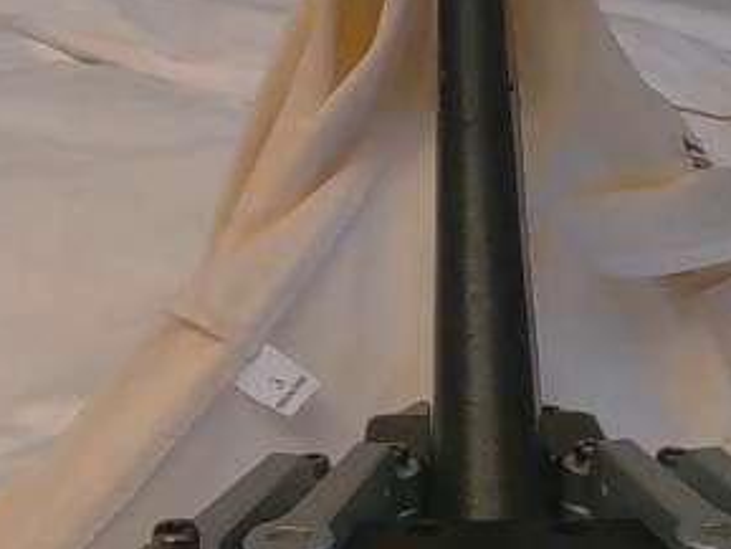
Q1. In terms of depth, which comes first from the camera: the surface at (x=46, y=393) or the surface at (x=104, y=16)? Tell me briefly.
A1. The surface at (x=46, y=393) is closest.

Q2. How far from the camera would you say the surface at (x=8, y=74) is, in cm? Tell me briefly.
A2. It's roughly 78.9 cm from the lens.

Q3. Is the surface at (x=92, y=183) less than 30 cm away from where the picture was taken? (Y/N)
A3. N.

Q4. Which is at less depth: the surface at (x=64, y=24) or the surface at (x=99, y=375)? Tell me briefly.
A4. The surface at (x=99, y=375) is closer.

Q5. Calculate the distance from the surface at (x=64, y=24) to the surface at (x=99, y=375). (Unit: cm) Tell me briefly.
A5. About 54.1 cm apart.

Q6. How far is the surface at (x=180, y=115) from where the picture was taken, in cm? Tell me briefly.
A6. Depth: 78.0 cm.

